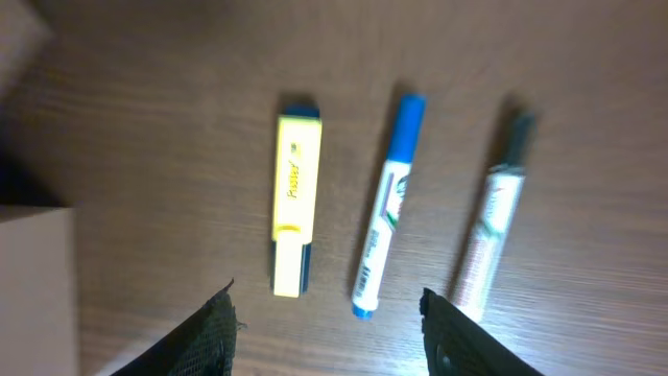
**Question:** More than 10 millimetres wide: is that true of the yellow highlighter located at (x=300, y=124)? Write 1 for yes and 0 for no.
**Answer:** 1

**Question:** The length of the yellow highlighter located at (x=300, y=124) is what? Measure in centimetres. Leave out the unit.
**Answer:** 11.8

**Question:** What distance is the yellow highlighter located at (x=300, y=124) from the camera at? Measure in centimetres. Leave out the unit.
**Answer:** 19.9

